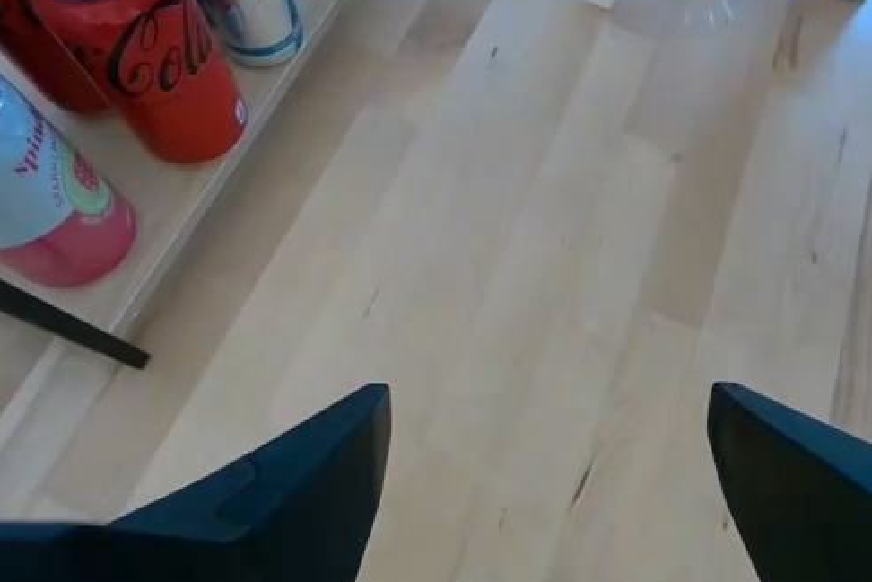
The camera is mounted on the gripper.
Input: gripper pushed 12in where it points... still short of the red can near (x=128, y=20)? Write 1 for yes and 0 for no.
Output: 0
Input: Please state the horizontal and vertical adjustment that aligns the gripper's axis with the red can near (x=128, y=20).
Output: Left 169mm, then up 87mm.
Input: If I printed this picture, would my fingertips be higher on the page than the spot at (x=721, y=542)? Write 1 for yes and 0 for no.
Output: 1.
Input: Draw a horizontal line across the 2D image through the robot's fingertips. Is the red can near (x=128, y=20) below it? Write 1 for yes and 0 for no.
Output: 0.
